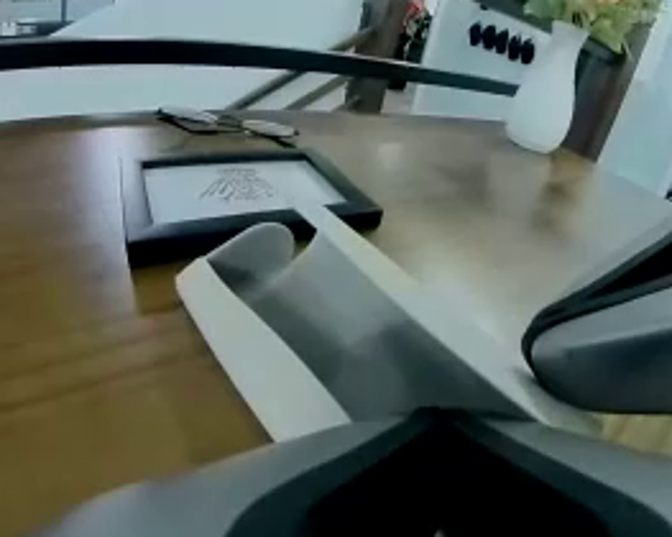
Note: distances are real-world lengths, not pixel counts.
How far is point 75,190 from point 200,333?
0.154 meters

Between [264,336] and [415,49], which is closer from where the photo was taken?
[264,336]

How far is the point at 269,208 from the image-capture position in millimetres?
234

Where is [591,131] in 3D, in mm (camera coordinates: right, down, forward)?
(896, -487, 1109)

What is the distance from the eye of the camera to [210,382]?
14.4 centimetres

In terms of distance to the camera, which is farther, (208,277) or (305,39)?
(305,39)

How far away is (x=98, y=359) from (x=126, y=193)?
0.109 m

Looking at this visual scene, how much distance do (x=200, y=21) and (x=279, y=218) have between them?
6.817 feet

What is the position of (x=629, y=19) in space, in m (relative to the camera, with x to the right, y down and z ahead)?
(0.376, -0.334, 0.347)

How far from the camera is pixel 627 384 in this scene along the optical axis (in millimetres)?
73

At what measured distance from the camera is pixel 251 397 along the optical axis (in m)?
0.134

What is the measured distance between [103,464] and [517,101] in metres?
0.627

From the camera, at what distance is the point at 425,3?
10.758 feet

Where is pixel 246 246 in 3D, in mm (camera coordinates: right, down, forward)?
(-42, -10, 184)

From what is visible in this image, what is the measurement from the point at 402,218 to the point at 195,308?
0.524 feet

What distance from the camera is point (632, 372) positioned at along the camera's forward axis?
0.071 meters

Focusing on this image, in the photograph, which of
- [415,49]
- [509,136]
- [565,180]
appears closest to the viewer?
[565,180]

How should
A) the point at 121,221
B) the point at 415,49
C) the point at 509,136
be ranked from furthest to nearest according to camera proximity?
the point at 415,49 → the point at 509,136 → the point at 121,221

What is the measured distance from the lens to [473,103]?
10.085 ft

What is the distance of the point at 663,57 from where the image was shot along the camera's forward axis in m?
1.971

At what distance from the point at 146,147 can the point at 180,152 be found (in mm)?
29

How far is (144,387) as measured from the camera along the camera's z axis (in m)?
0.137
